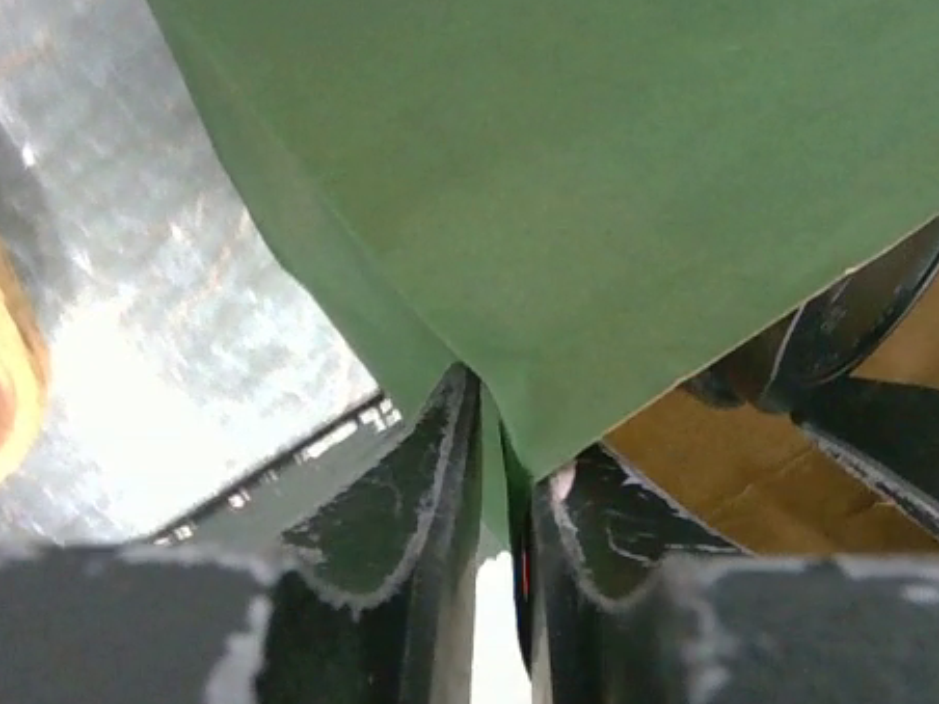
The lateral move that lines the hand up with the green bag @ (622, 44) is 2.4 centimetres to the right.
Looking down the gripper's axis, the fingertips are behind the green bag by 6.4 centimetres.
